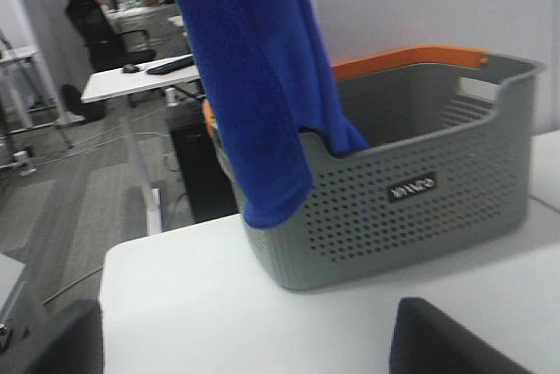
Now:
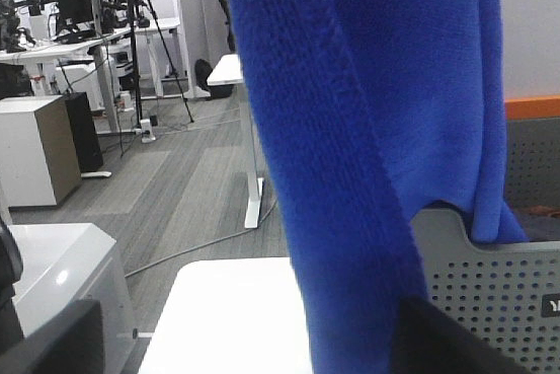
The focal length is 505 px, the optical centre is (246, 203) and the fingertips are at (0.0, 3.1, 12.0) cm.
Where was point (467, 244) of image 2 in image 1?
[328, 157]
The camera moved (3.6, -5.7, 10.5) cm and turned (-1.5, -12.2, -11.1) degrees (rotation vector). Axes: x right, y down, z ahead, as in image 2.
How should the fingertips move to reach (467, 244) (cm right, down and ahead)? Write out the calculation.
Match in image 1: (328, 157)
Lens distortion: small
Corrected for the turn = (328, 157) rotated by (1.5, 12.2, 11.1) degrees = (453, 169)
Disparity in y = 169 − 244 = -75 px
Pixels from centre = 169 − 203 = -34 px
Depth = (focal length × move down − pixels from centre × move ahead) / disparity = (505 × (-5.7) − (-34) × 10.5) / (-75) = (-2878.5 − (-357)) / (-75) = -2521.5 / (-75) = 33.6 cm
Right of the camera = (x − centre x) × depth / focal length = (467 − 246) × 33.6 / 505 = 14.7 cm
Down from the camera = (y − centre y) × depth / focal length = (244 − 203) × 33.6 / 505 = 2.7 cm
From the fingertips = (right, down, depth) − fingertips = (14.7, 2.7, 33.6) − (0.0, 3.1, 12.0) = (14.7, -0.4, 21.6) cm
Between the fingers? no
